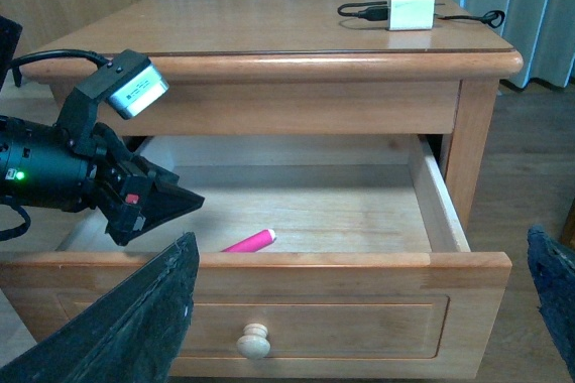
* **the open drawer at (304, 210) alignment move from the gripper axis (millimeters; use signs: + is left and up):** [33, -238]
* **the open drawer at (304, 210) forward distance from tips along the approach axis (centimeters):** 31.6
